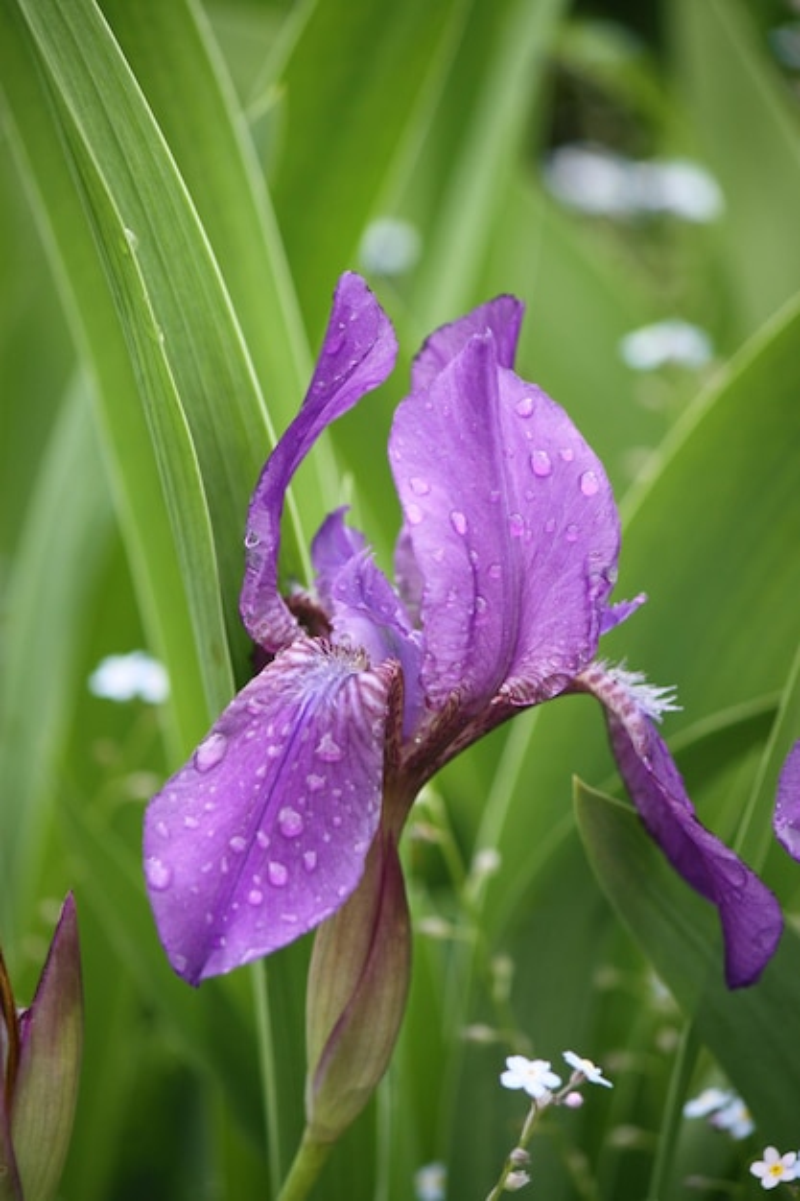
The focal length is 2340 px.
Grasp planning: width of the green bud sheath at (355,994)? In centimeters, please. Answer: About 1.2 centimeters
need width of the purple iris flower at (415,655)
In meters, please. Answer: About 0.078 meters
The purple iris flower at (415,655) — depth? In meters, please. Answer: About 0.305 meters
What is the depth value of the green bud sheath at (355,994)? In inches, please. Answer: About 12.1 inches
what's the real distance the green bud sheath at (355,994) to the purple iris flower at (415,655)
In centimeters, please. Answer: About 4.5 centimeters
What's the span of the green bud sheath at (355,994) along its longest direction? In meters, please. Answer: About 0.041 meters
